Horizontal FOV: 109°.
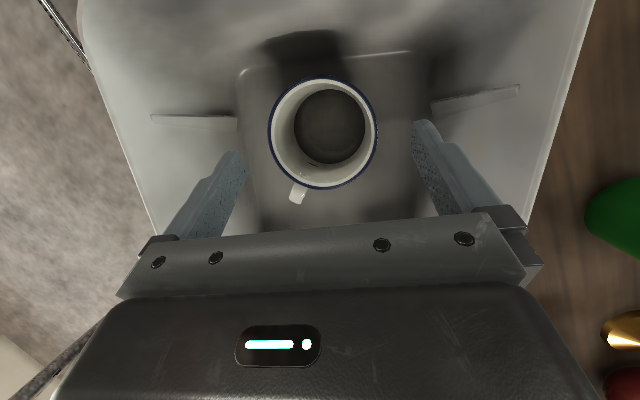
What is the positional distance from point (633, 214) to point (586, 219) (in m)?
0.04

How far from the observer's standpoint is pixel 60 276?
117.5 cm

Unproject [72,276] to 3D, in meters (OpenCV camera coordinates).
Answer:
(-1.257, 0.388, 1.164)

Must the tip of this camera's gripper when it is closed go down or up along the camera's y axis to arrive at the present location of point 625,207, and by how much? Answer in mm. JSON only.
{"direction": "down", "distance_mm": 40}

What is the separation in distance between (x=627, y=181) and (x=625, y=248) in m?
0.07

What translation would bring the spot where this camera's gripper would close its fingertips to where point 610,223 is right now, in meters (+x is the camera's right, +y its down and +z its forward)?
(0.293, 0.057, 0.082)

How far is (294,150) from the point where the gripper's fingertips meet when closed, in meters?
0.10

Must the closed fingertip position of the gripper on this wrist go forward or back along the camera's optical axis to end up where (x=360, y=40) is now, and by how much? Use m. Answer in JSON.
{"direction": "forward", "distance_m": 0.046}

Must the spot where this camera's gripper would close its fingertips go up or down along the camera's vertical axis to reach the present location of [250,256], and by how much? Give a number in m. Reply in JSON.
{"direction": "down", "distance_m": 0.050}

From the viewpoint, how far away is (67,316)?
1300 mm

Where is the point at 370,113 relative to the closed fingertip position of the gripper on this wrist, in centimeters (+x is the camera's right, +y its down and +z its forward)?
(3.7, -3.2, 2.2)

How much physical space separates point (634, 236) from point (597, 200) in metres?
0.05

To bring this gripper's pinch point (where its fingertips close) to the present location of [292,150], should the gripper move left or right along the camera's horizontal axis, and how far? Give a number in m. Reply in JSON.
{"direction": "left", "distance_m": 0.029}

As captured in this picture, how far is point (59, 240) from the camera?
107.7cm

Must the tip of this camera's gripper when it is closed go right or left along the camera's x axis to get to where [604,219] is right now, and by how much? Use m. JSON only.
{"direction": "right", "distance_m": 0.294}

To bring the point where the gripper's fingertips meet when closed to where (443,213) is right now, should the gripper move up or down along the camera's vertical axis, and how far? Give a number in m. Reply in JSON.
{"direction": "down", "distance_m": 0.039}

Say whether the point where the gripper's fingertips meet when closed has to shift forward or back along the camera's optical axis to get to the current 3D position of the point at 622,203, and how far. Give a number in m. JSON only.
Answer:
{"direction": "forward", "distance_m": 0.075}

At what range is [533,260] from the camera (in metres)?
0.07

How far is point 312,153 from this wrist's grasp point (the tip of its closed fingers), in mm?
116

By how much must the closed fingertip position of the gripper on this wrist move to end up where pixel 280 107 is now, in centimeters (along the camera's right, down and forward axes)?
(-3.2, -4.0, 3.0)
